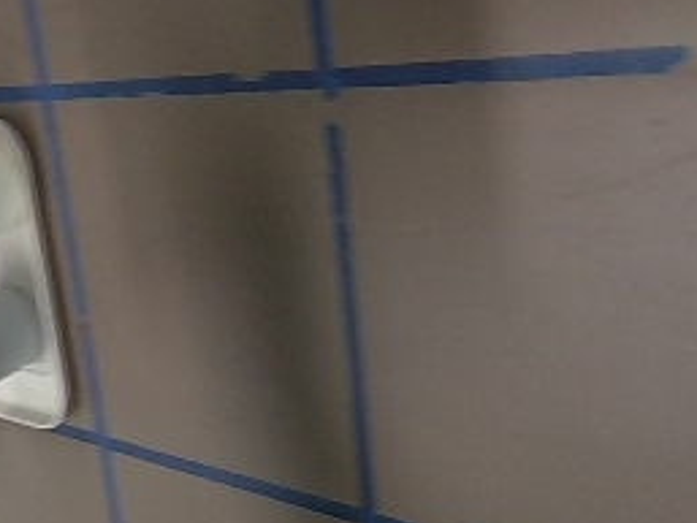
Depth-wise, which is further back, the surface at (x=169, y=399) or the surface at (x=654, y=369)?
Answer: the surface at (x=169, y=399)
Depth check: is the surface at (x=180, y=432) in front of the surface at (x=581, y=478) from the camera's point of view? Yes or no?
Answer: no
Tell me which of the surface at (x=58, y=432) and the surface at (x=652, y=391) is more distant from the lens.
Answer: the surface at (x=58, y=432)
Tell me the distance from the viewpoint to the surface at (x=345, y=396).
Answer: ~675 mm
What's the 3D distance the surface at (x=169, y=399) to the surface at (x=654, y=369)?
Answer: ~335 mm
Straight-line distance, the surface at (x=652, y=391) to the surface at (x=58, y=432)?
Answer: ~474 mm
What is the distance between the surface at (x=345, y=396) and the surface at (x=581, y=478), measured point to point?
Answer: ~141 mm
